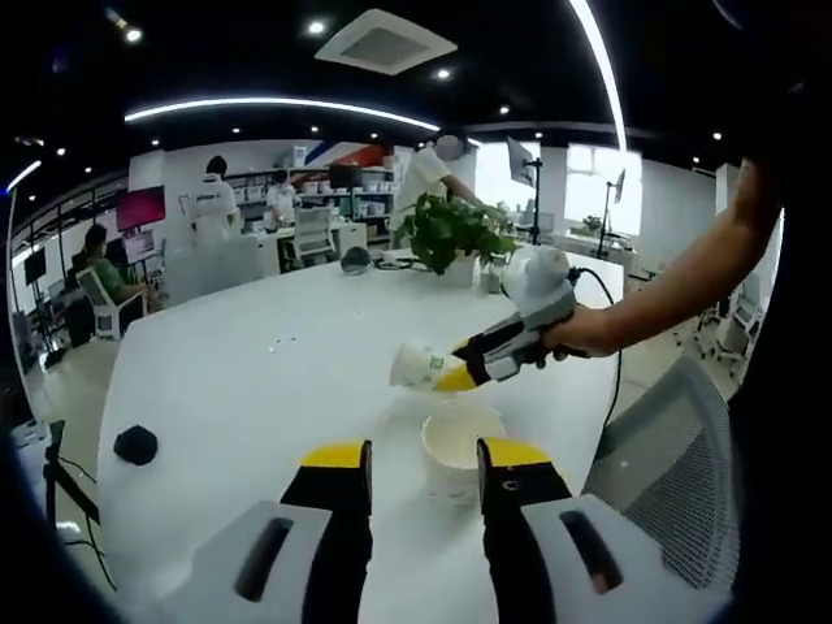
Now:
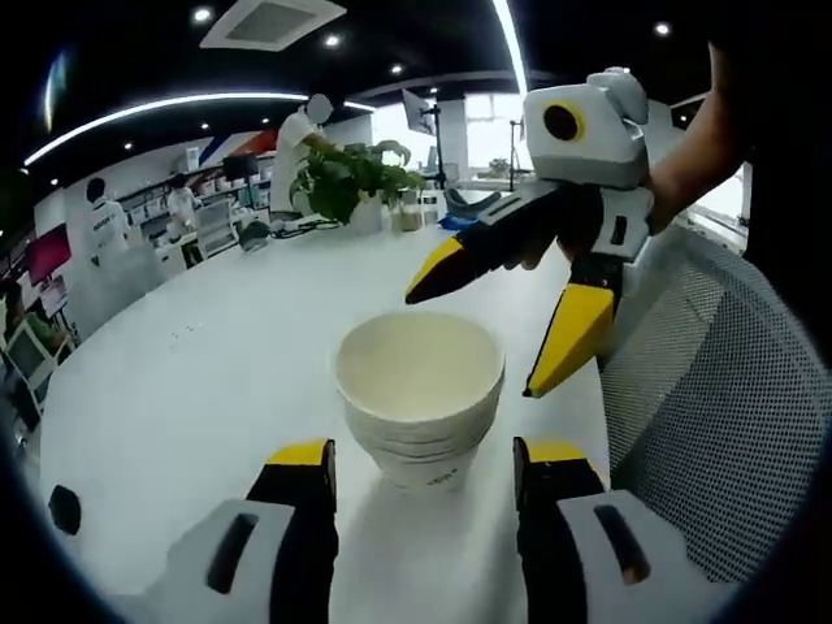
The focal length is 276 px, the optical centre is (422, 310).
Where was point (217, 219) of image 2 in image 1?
[316, 221]
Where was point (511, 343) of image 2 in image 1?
[540, 421]
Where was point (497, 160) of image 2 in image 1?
[591, 217]
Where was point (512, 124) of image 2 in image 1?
[608, 185]
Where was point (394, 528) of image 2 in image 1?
[419, 518]
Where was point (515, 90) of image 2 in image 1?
[615, 145]
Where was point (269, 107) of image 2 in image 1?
[379, 124]
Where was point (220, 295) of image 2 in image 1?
[320, 313]
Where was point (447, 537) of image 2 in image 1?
[448, 532]
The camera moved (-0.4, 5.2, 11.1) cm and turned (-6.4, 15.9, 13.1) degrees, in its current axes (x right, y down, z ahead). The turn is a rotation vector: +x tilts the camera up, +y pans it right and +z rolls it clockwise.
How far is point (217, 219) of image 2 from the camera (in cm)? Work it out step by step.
In image 1: (316, 221)
Lens distortion: too large to triangulate
Depth ≈ 213.2 cm
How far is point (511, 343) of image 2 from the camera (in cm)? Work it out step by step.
In image 1: (540, 421)
Lens distortion: too large to triangulate
Depth ≈ 30.0 cm
